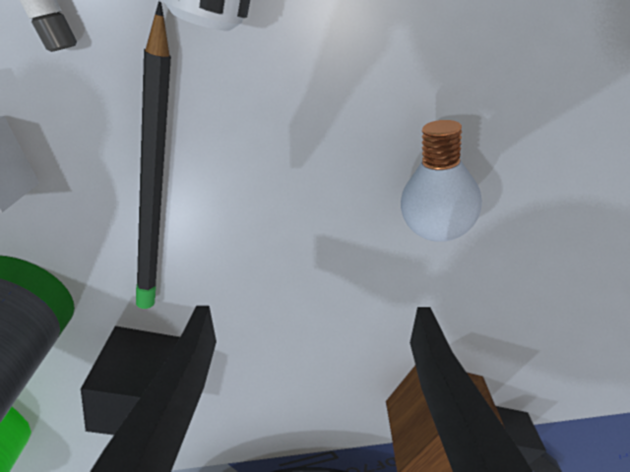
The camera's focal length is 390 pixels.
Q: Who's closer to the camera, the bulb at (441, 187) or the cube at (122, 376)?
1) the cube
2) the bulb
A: 2)
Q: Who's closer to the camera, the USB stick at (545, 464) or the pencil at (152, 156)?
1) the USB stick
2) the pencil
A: 2)
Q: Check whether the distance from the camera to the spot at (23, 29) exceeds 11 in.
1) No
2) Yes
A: 1)
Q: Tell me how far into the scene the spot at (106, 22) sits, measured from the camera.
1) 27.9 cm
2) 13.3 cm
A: 2)
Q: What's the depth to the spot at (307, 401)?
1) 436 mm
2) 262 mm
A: 2)
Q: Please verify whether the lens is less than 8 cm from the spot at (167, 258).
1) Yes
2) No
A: 2)
